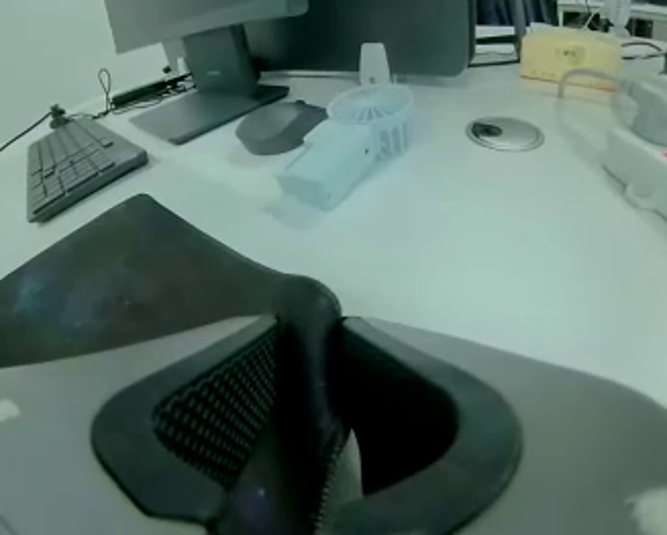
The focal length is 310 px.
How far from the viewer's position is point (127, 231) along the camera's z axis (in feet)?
0.631

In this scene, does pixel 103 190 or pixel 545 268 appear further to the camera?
pixel 103 190

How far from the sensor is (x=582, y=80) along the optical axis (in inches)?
10.20

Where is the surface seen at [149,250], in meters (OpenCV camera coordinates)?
(-0.114, -0.006, 0.176)

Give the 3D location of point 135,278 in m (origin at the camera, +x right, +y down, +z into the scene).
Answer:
(-0.112, 0.012, 0.160)

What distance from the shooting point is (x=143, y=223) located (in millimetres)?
198

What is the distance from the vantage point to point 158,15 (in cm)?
25.2

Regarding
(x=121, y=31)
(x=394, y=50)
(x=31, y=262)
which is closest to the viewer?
(x=31, y=262)

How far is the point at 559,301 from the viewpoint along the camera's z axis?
0.123 metres

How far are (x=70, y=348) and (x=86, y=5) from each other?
1641 mm

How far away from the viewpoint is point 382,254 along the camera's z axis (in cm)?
15.9

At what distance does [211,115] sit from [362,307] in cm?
32.8

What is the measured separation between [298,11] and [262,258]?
0.171 meters

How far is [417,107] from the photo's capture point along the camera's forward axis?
283 millimetres

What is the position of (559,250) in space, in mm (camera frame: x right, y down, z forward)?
(114, -2, 141)

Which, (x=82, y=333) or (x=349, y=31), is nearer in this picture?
(x=82, y=333)

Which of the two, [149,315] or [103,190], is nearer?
[149,315]

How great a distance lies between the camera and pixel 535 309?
0.407 feet

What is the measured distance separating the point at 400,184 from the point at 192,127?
0.267 metres

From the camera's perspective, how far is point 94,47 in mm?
923

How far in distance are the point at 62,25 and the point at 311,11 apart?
4.537 ft

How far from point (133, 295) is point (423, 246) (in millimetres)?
156

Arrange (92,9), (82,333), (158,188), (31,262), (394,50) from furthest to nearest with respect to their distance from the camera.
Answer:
(92,9) → (394,50) → (158,188) → (31,262) → (82,333)
